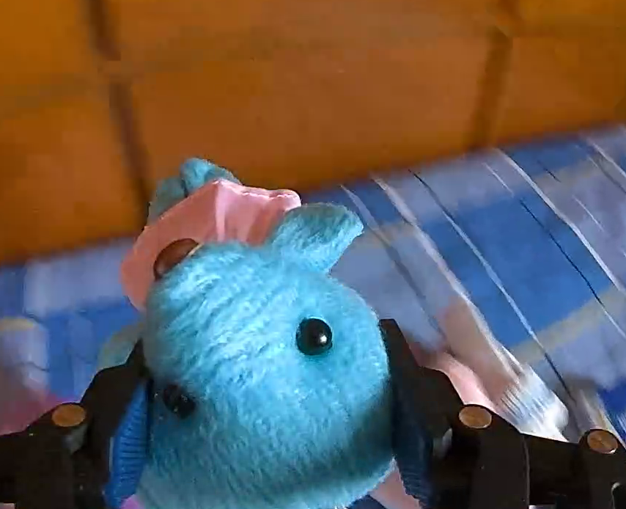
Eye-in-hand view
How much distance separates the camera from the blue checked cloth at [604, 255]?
Approx. 40.6 cm.
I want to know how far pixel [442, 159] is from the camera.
Approx. 49.8 cm.
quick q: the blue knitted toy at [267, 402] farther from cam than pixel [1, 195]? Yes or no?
No.
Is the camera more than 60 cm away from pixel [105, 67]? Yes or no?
No.
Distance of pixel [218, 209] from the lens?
Approx. 14.4 cm.
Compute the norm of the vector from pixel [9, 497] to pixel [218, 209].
Approx. 10.6 cm.
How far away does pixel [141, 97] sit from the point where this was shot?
Approx. 31.5 cm.
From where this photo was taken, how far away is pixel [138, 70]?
Approx. 29.8 cm.
